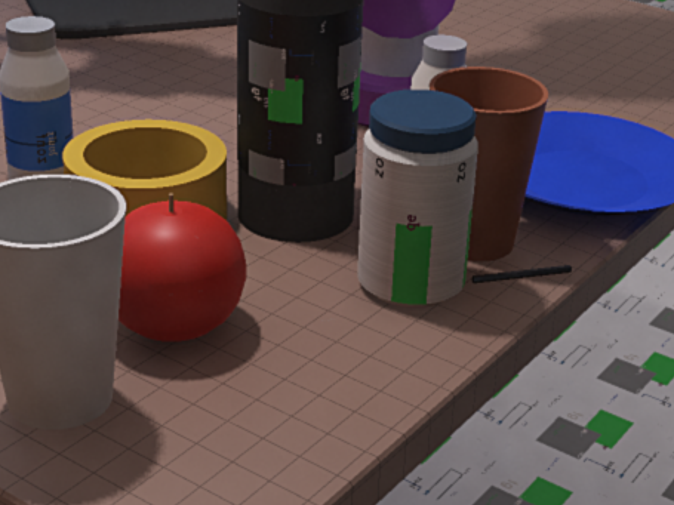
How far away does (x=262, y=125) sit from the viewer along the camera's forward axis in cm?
78.5

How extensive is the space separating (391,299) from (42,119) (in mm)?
266

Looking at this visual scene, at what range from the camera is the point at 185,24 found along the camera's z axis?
3.741 ft

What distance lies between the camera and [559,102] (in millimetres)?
1033

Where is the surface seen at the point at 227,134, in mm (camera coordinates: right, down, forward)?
(-81, -88, 957)

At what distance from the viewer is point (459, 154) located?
0.711 m

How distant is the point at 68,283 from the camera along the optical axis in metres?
0.600

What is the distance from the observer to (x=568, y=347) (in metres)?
2.023

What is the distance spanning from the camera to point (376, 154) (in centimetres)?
71.4

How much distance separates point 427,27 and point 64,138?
273mm

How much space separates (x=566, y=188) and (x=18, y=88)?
0.371 meters

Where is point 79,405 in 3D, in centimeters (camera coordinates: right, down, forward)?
(-12.6, 7.4, 64.4)

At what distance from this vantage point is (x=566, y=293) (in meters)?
0.776

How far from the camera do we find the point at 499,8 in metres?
1.233

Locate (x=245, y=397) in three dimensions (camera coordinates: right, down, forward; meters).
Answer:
(-0.047, 0.075, 0.675)
